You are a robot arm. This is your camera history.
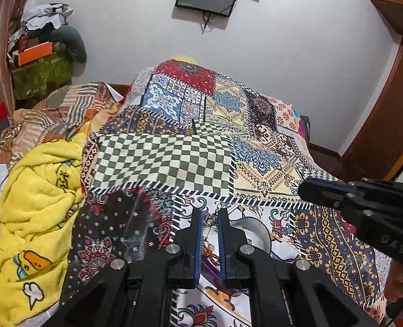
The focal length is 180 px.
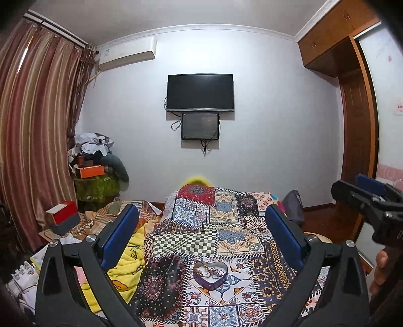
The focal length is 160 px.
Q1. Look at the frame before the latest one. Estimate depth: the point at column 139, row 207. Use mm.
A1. 223 millimetres.

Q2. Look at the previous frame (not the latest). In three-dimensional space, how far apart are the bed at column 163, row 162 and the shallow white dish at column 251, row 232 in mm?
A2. 164 millimetres.

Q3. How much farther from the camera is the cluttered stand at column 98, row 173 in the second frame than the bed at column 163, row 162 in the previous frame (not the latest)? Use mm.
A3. 1062 millimetres.

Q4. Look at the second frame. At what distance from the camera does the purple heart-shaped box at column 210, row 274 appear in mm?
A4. 347 millimetres.

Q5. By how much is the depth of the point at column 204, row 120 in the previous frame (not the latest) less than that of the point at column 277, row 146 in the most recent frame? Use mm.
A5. 1084 millimetres.

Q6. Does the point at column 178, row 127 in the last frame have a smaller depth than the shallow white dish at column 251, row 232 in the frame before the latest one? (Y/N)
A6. N.

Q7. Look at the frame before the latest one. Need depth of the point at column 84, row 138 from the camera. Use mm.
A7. 394 millimetres.

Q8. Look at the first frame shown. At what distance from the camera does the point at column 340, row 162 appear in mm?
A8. 1784 millimetres.

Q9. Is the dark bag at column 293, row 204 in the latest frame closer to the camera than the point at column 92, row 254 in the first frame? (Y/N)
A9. N.

